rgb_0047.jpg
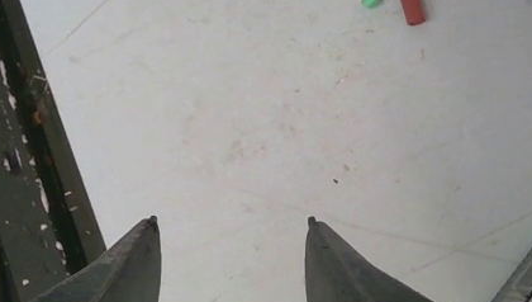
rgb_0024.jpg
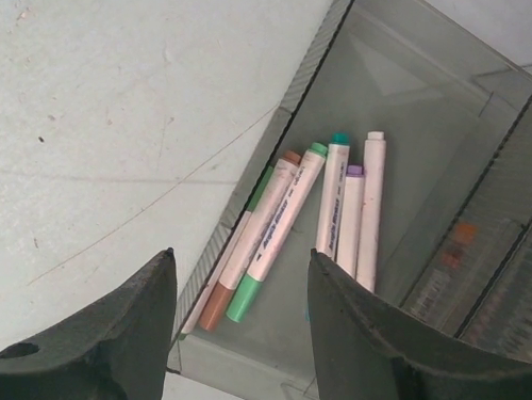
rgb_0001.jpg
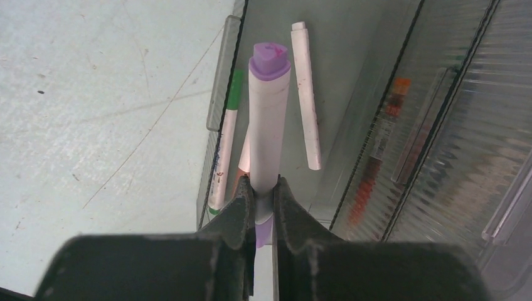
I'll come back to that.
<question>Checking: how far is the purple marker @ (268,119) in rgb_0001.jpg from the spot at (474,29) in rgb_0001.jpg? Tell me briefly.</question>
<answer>About 0.125 m, straight-line.</answer>
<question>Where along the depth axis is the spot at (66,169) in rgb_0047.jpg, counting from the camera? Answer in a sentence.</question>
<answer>Its depth is about 0.378 m.</answer>
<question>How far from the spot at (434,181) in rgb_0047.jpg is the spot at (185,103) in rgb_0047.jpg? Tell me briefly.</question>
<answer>Around 0.171 m, point to point.</answer>
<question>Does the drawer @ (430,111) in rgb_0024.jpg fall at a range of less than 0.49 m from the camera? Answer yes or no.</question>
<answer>Yes.</answer>
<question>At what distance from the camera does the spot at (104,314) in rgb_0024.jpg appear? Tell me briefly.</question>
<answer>0.091 m or so.</answer>
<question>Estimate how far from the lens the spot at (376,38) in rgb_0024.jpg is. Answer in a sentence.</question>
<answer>I'd estimate 0.295 m.</answer>
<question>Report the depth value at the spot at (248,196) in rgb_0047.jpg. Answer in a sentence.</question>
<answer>It's roughly 0.358 m from the lens.</answer>
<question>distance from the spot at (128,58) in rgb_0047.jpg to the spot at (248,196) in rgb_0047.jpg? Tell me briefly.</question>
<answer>Around 0.130 m.</answer>
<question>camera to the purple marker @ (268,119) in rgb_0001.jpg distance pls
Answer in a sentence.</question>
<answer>Its depth is about 0.090 m.</answer>
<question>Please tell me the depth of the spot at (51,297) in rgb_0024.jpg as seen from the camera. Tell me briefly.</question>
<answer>About 0.279 m from the camera.</answer>
